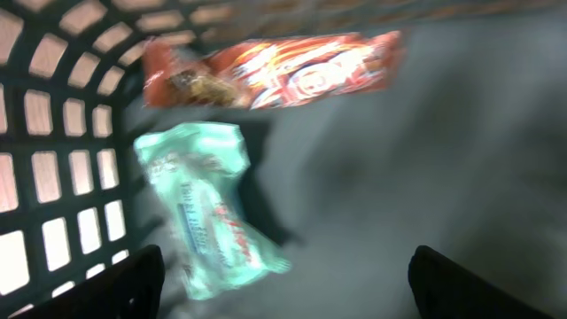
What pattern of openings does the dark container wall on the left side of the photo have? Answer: It has rows of roughly rectangular openings with rounded corners, forming a grid.
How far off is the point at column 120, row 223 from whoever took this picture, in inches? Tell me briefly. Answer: That's 7.7 inches.
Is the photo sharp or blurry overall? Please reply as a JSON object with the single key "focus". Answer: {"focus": "blurry"}
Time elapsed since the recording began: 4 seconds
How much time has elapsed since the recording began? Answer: 4 seconds
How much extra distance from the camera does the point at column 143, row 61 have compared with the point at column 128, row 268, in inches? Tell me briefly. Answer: The point at column 143, row 61 is 4.9 inches farther back.
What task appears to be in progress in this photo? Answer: A gripper appears to be positioned to pick up or put down small wrapped items in a dark basket.
